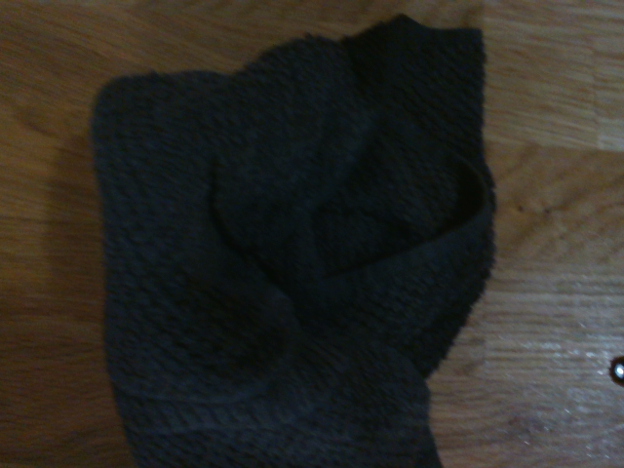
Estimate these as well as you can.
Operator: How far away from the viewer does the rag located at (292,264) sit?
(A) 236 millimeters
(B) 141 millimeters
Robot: (A) 236 millimeters
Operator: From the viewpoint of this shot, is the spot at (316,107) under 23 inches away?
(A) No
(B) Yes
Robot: (B) Yes
